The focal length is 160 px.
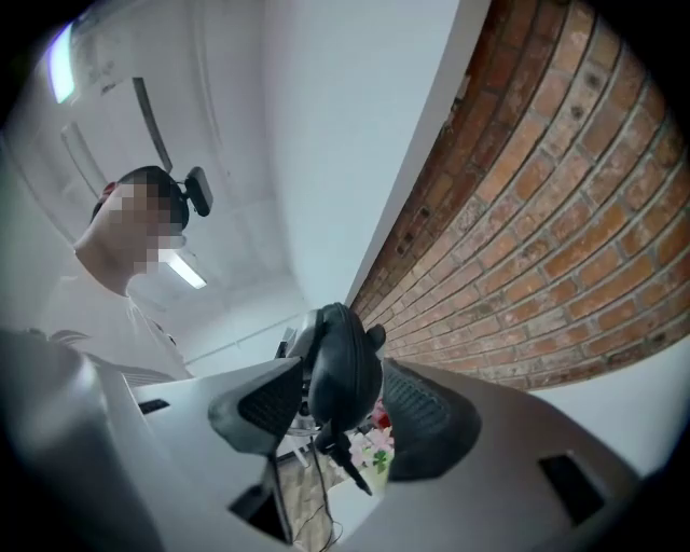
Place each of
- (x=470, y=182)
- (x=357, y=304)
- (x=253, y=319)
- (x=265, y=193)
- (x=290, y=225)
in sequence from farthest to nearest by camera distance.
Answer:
1. (x=253, y=319)
2. (x=265, y=193)
3. (x=290, y=225)
4. (x=357, y=304)
5. (x=470, y=182)

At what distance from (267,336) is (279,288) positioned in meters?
0.937

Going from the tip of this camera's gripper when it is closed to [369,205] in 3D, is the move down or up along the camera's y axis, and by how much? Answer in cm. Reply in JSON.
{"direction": "up", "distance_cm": 29.4}

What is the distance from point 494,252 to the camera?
33.3cm

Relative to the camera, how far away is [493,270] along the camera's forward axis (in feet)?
1.145

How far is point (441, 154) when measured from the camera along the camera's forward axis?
341 mm

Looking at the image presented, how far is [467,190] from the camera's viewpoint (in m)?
0.332

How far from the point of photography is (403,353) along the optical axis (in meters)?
0.917

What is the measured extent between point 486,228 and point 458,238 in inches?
3.56

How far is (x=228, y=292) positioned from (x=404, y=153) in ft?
11.373

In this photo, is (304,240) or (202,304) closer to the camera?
(304,240)

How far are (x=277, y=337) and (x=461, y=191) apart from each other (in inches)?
116.07

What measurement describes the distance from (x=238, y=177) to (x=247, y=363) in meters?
2.722

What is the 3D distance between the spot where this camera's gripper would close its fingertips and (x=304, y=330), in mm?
45

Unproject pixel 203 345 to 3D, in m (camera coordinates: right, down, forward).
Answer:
(-2.465, 1.158, 2.237)

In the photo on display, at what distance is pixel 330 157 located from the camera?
0.554m

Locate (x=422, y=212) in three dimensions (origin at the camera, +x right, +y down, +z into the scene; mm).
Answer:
(264, -224, 489)

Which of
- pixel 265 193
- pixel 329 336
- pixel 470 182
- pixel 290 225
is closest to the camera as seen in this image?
pixel 329 336

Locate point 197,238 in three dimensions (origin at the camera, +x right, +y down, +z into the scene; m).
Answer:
(-1.897, -0.540, 1.681)

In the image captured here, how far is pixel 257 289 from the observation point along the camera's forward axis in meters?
2.928

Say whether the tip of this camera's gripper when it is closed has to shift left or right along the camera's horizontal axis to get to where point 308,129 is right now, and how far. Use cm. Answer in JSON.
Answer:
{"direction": "left", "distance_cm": 15.0}

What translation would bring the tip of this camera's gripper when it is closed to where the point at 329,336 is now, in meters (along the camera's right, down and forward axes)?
(-0.005, -0.003, 0.031)

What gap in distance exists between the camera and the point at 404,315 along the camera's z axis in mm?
788

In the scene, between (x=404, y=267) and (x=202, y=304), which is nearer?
(x=404, y=267)

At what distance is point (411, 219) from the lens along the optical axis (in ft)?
1.772

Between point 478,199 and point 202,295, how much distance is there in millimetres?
3669

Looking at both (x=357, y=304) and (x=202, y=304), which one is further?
(x=202, y=304)
